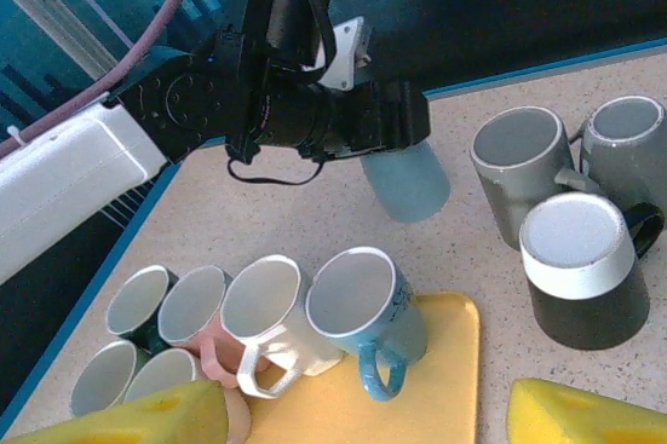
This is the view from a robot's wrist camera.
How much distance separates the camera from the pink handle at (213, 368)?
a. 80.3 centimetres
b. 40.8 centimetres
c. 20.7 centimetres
b.
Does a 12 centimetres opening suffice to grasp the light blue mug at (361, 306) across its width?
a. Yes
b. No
a.
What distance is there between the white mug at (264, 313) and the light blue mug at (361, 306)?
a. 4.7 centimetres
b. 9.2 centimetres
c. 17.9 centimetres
b.
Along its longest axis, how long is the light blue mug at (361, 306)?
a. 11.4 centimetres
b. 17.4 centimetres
a.
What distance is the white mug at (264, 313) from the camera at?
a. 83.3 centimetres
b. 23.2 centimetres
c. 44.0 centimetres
c.
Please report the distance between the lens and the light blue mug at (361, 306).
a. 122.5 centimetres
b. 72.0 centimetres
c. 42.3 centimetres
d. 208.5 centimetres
c.
